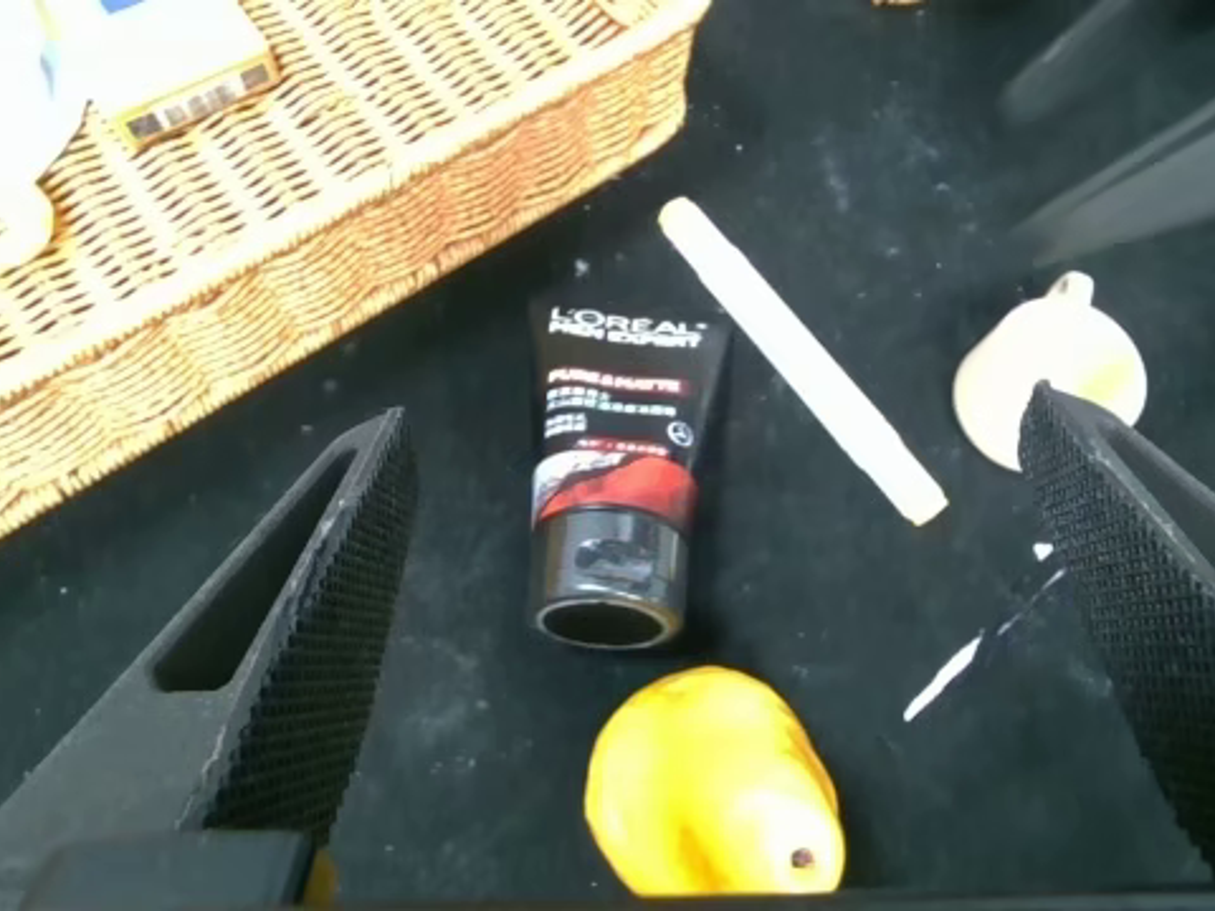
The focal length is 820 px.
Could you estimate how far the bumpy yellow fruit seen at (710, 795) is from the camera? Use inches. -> 8 in
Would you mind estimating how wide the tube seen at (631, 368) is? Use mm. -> 50 mm
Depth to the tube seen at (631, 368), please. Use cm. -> 28 cm
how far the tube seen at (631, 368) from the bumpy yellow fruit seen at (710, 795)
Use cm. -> 14 cm
